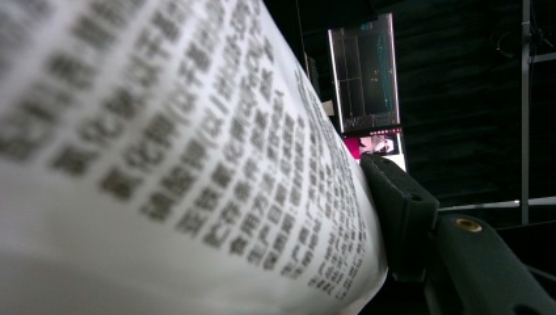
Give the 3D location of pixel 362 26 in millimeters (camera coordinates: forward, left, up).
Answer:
(2535, -758, 1163)

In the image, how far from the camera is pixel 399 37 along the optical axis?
8.775ft

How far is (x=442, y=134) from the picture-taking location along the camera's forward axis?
9.386ft

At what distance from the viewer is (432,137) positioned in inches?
112.93

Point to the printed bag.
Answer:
(164, 163)

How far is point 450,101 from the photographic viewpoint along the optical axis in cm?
279.4

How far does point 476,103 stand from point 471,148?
0.459 m

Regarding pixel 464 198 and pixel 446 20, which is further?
pixel 464 198

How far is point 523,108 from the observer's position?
2.753m

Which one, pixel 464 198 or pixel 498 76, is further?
pixel 464 198

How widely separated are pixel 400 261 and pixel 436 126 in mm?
3180

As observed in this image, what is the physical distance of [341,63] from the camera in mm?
2610

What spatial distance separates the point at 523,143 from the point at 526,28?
1085 millimetres

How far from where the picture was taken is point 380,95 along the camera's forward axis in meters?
2.661

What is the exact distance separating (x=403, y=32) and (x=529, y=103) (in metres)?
1.418

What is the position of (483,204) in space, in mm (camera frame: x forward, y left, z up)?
(2990, -2173, -496)

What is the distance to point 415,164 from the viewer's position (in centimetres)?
293.4
